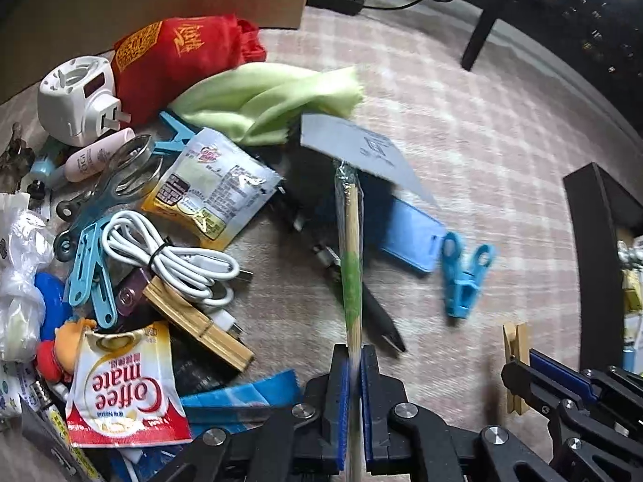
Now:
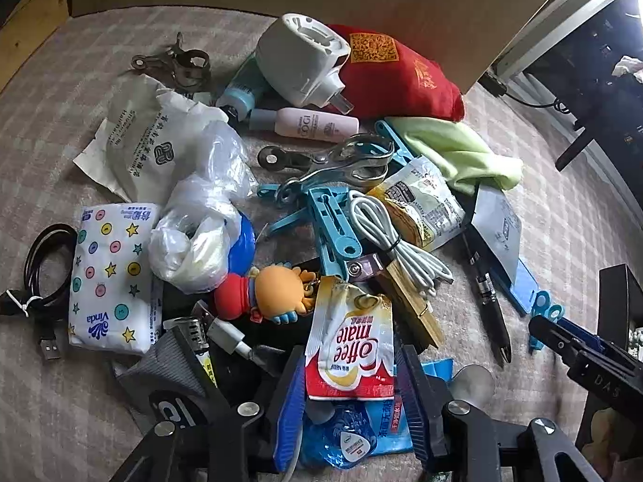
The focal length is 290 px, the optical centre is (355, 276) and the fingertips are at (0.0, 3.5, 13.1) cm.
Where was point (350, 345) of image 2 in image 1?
[117, 389]
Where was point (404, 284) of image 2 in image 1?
[170, 303]
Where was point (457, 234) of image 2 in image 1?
[263, 204]
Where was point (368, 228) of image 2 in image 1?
[120, 251]
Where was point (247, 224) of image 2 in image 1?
[54, 286]
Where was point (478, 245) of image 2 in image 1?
[310, 205]
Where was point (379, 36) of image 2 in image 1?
[146, 28]
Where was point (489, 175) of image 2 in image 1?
[297, 106]
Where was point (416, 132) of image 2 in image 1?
[198, 103]
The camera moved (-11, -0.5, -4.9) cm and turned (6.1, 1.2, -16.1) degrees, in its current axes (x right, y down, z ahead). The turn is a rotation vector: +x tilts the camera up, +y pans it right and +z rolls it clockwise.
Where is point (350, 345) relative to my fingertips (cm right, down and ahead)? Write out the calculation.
Same point in image 1: (117, 389)
Lens distortion: too large to triangulate
Depth by eye ~ 12.3 cm
Right of the camera = (x - centre x) * depth / focal length = (350 - 355) * 12.3 / 290 = -0.2 cm
Down from the camera = (y - centre y) * depth / focal length = (345 - 276) * 12.3 / 290 = 2.9 cm
Offset = (right, down, depth) - fingertips = (-0.2, 2.9, 12.3) - (0.0, 3.5, 13.1) = (-0.2, -0.6, -0.8) cm
Between the fingers? yes
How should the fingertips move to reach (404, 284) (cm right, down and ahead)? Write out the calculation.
Same point in image 1: (170, 303)
Lens distortion: too large to triangulate
Depth by eye ~ 15.6 cm
Right of the camera = (x - centre x) * depth / focal length = (404 - 355) * 15.6 / 290 = 2.6 cm
Down from the camera = (y - centre y) * depth / focal length = (284 - 276) * 15.6 / 290 = 0.4 cm
Offset = (right, down, depth) - fingertips = (2.6, 0.4, 15.6) - (0.0, 3.5, 13.1) = (2.6, -3.1, 2.5) cm
Between the fingers? no
